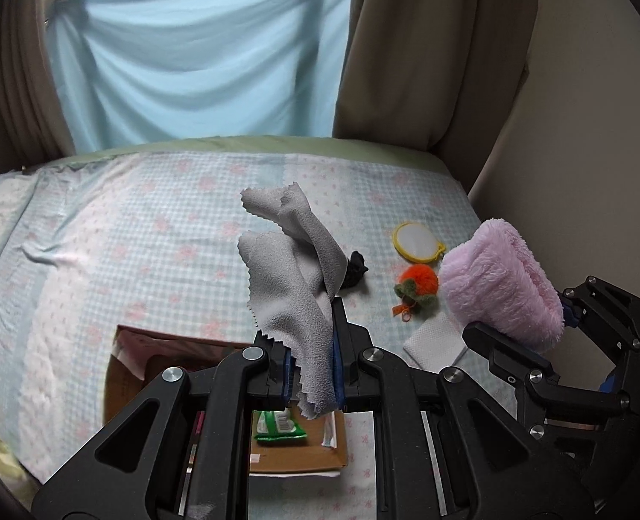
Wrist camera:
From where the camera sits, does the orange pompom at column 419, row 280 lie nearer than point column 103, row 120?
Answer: Yes
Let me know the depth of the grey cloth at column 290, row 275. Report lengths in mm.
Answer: 97 mm
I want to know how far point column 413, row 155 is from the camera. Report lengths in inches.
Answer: 30.4 in
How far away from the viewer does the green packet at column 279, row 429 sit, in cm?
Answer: 30.9 cm
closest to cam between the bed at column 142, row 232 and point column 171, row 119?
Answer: The bed at column 142, row 232
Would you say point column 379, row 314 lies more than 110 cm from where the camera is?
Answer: No
